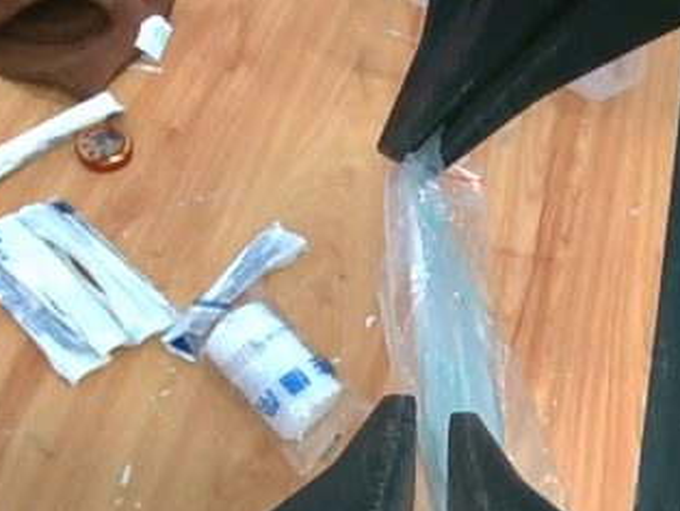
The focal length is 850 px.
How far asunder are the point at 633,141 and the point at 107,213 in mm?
289

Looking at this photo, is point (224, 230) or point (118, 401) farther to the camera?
point (224, 230)

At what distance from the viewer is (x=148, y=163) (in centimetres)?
42.9

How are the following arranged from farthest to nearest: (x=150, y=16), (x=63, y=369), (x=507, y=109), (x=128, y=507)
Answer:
(x=150, y=16), (x=63, y=369), (x=128, y=507), (x=507, y=109)

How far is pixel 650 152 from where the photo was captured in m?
0.476

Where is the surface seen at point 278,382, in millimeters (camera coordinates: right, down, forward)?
(-24, 51, 340)

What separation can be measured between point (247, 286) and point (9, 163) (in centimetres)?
12.6

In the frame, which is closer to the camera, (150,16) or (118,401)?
(118,401)

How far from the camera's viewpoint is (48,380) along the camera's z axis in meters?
0.363

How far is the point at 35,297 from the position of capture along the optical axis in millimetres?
374

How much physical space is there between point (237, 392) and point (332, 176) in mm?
128

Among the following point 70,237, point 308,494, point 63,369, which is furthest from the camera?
point 70,237

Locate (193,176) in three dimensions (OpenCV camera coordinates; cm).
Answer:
(-7.0, -3.8, 42.8)

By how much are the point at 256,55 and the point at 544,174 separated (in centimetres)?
17.0

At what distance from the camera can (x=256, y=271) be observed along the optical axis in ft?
1.299

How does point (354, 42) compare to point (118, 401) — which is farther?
point (354, 42)

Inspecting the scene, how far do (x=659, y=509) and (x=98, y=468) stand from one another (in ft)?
0.797

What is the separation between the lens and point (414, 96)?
18.9cm

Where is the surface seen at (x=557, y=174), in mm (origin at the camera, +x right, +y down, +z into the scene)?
(119, -44, 458)

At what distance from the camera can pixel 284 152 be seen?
44.3 centimetres

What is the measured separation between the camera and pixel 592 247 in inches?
17.08

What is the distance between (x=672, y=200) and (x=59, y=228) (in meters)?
0.320

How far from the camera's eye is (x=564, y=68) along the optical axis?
0.552 ft
